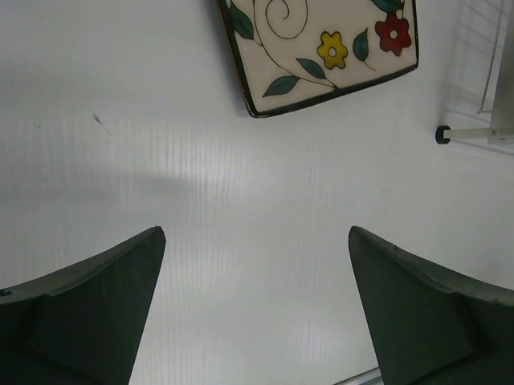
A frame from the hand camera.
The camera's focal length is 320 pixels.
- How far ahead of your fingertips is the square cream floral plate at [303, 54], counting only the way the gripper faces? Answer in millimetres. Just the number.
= 177
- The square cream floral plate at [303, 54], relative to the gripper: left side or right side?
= right
